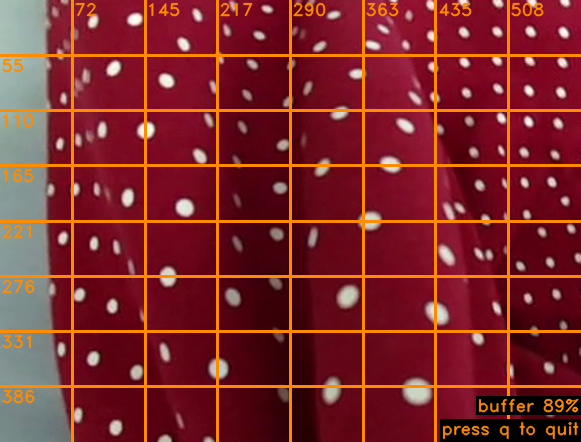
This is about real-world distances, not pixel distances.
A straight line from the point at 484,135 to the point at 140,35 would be 0.119 meters long.
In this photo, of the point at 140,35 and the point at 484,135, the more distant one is the point at 484,135.
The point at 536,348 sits 0.219 meters from the camera.
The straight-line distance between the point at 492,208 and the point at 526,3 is 0.076 meters.
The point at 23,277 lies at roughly 0.212 meters from the camera.
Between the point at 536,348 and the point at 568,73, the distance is 0.100 meters.
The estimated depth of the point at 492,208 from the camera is 0.218 meters.
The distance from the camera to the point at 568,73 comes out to 0.218 meters.
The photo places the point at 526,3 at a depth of 0.217 meters.
